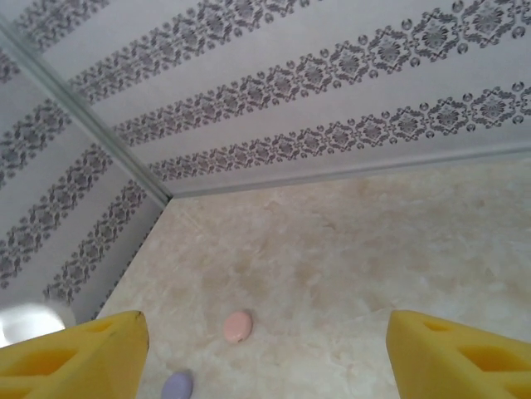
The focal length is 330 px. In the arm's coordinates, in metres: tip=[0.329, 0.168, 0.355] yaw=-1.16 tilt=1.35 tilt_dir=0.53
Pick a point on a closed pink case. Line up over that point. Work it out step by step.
Closed pink case: pixel (239, 327)
Spot straight below the gripper: below the picture
Offset right in the picture: about -0.215 m
Offset up in the picture: about 0.216 m
Picture right, in the arm's axes = (cos(yaw), sin(yaw)) = (cos(-1.16), sin(-1.16)) = (0.399, -0.917)
Picture up, in the arm's axes = (-sin(yaw), cos(yaw)) = (0.917, 0.399)
Move = offset right * picture right + offset up * picture up = -0.215 * (0.399, -0.917) + 0.216 * (0.917, 0.399) = (0.112, 0.283) m
New position = tip + move = (0.329, 0.168) + (0.112, 0.283) = (0.441, 0.451) m
Distance to move = sqrt(0.112^2 + 0.283^2) = 0.304 m
Already lined up (within 0.02 m)? 0.304 >= 0.02, so no
